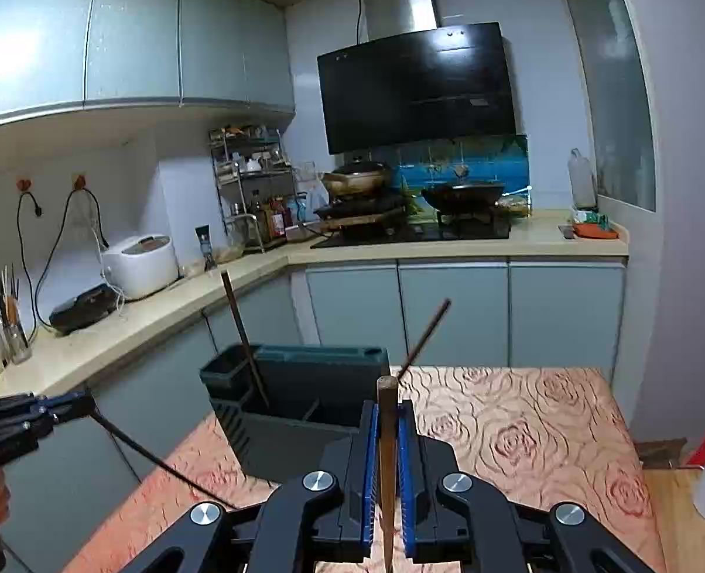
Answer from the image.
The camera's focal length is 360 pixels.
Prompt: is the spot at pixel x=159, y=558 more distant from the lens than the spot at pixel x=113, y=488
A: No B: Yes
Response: A: No

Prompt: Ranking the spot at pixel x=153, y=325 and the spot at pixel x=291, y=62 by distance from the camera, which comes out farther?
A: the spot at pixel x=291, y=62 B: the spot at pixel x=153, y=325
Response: A: the spot at pixel x=291, y=62

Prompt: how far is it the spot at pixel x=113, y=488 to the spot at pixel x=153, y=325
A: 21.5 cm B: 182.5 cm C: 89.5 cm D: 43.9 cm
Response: D: 43.9 cm

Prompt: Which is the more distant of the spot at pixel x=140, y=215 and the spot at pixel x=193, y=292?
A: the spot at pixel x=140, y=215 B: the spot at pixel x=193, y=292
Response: A: the spot at pixel x=140, y=215

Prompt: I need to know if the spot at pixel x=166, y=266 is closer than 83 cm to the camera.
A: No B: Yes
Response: A: No

